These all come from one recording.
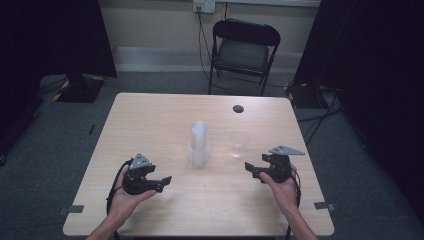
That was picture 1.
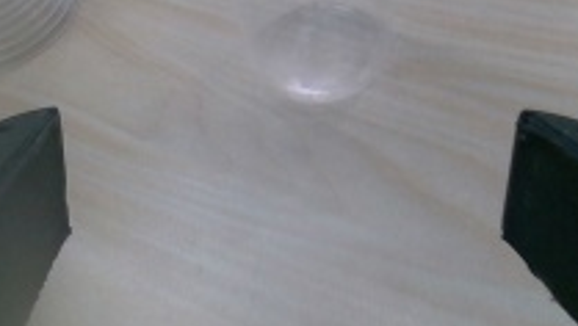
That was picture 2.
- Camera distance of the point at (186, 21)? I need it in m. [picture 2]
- Somewhere near 0.233 meters.
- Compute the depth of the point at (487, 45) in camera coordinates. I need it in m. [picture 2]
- Close to 0.208 meters.
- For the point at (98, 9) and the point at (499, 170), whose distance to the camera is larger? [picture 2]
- Looks like the point at (98, 9).
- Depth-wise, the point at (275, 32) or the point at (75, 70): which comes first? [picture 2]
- The point at (275, 32) is in front.
